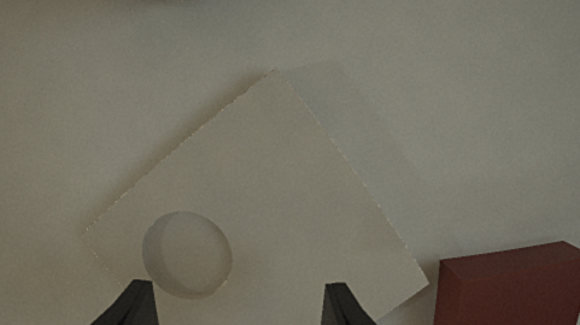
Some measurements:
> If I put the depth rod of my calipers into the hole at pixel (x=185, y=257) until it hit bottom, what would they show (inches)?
0.2
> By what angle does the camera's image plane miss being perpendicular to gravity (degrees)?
6
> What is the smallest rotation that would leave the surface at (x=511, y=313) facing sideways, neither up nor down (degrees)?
90
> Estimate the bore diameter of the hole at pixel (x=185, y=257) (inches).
1.7
